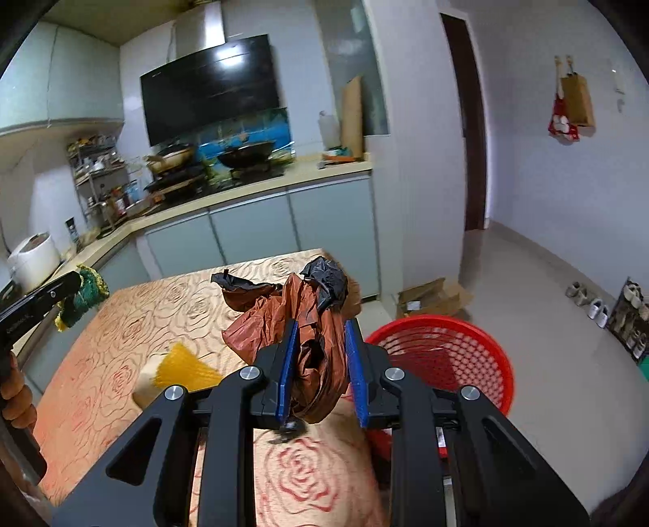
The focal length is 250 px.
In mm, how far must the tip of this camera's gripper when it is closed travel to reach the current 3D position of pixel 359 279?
1204

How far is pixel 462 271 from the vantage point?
150.4 cm

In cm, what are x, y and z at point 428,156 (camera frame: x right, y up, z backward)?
(38.4, 40.0, -78.7)

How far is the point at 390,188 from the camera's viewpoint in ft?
2.989

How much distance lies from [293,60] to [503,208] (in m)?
2.045

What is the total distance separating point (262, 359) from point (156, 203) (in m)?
1.658

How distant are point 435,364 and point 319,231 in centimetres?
88.0

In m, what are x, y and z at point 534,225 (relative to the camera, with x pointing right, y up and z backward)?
(1.690, 0.324, -1.431)

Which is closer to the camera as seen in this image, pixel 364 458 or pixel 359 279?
pixel 364 458

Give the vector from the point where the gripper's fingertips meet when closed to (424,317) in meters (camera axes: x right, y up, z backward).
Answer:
(0.145, -0.037, -0.201)

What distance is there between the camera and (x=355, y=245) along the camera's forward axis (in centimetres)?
121.3

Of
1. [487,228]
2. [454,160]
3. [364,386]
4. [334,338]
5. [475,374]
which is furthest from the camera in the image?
[487,228]

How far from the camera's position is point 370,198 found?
3.643ft

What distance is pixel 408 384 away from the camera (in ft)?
0.226

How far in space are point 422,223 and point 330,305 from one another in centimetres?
90.2

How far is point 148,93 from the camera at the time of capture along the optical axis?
0.954 metres

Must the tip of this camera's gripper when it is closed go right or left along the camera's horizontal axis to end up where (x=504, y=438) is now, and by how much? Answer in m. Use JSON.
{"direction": "right", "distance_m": 0.050}

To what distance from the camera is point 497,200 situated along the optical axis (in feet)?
5.890

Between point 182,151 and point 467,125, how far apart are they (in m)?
2.058

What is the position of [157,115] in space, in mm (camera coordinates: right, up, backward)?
(-992, 905, -1049)

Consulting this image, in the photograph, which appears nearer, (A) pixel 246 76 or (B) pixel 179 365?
(B) pixel 179 365

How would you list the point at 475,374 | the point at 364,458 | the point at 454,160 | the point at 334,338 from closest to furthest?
the point at 334,338
the point at 364,458
the point at 475,374
the point at 454,160

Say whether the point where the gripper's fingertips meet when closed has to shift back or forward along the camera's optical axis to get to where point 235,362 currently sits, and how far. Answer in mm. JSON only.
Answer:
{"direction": "forward", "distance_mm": 181}

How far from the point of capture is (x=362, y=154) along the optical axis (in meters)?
1.045

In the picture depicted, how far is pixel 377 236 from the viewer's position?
1.204m

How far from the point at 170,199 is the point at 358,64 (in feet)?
3.811

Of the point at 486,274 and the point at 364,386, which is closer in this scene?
the point at 364,386
